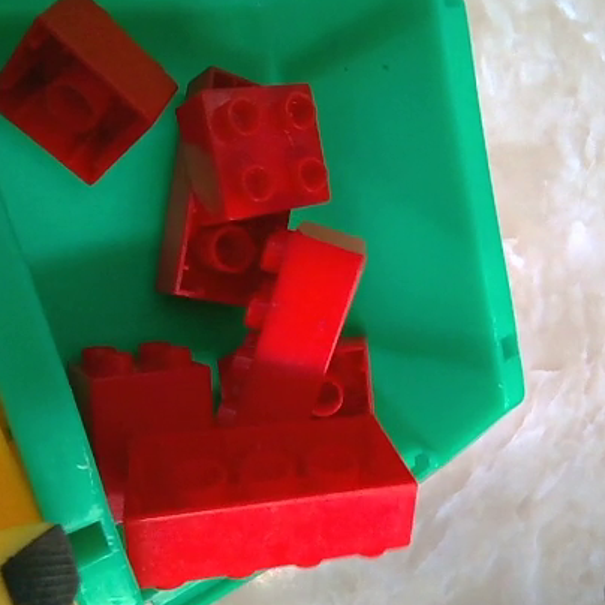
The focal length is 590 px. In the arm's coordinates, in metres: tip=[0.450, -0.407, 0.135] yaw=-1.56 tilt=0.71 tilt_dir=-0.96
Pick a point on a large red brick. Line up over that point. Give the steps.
Large red brick: at (262, 505)
Going straight down, the gripper lands at: (246, 499)
Error right in the picture ≈ 0.003 m
Error up in the picture ≈ -0.002 m
Picture right, in the arm's axes = (cos(yaw), sin(yaw)) = (cos(-1.56), sin(-1.56)) = (0.011, -1.000)
Picture up, in the arm's axes = (-sin(yaw), cos(yaw)) = (1.000, 0.011)
Move = error right * picture right + error up * picture up = 0.003 * (0.011, -1.000) + (-0.002) * (1.000, 0.011) = (-0.002, -0.003) m
Goal = tip + move = (0.450, -0.407) + (-0.002, -0.003) = (0.448, -0.410) m
Length of the move = sqrt((-0.002)^2 + (-0.003)^2) = 0.004 m
Lined up before moving (within 0.02 m)? 0.004 < 0.02, so yes
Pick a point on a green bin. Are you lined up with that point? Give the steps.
Green bin: at (450, 262)
Going straight down, the gripper lands at: (246, 499)
Error right in the picture ≈ 0.061 m
Error up in the picture ≈ 0.049 m
Picture right, in the arm's axes = (cos(yaw), sin(yaw)) = (cos(-1.56), sin(-1.56)) = (0.011, -1.000)
Picture up, in the arm's axes = (-sin(yaw), cos(yaw)) = (1.000, 0.011)
Move = error right * picture right + error up * picture up = 0.061 * (0.011, -1.000) + 0.049 * (1.000, 0.011) = (0.050, -0.060) m
Goal = tip + move = (0.450, -0.407) + (0.050, -0.060) = (0.500, -0.467) m
Length of the move = sqrt(0.050^2 + (-0.060)^2) = 0.078 m
Lined up (within 0.02 m)? 0.078 >= 0.02, so no
